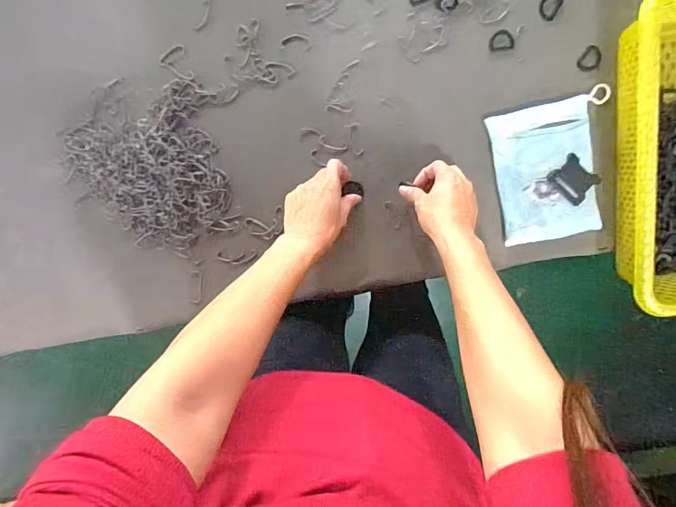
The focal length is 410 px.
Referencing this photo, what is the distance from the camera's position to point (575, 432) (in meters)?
0.252

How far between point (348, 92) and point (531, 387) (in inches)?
15.25

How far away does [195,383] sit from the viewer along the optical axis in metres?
0.285

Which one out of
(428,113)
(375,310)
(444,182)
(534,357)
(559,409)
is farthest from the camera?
(375,310)

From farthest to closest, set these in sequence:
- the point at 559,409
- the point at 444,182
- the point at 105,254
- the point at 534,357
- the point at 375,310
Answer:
the point at 375,310 > the point at 105,254 > the point at 444,182 > the point at 534,357 > the point at 559,409

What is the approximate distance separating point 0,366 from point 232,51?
61.56 inches

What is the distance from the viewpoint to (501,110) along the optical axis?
502 millimetres

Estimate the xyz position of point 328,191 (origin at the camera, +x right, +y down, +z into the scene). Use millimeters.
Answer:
(-11, -72, 464)

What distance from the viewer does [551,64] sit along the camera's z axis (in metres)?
0.487

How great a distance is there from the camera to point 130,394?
26.9 cm

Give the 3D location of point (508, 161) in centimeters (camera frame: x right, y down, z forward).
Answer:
(20.6, -11.1, 48.6)

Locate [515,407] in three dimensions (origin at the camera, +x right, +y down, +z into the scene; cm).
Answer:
(12.9, 11.1, 29.5)

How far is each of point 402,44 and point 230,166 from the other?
26.5cm

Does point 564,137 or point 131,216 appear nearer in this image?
point 564,137

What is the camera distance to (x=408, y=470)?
33.4 centimetres

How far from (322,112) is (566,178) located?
31.0 centimetres

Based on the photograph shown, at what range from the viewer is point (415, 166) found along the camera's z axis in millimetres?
524

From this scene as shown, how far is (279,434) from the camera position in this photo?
1.149 feet

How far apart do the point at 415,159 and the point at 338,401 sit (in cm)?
31.1

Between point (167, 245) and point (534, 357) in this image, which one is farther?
point (167, 245)

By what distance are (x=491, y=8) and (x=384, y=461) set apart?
0.509 meters

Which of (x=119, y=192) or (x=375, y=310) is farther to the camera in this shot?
(x=375, y=310)

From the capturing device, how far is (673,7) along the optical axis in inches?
16.22
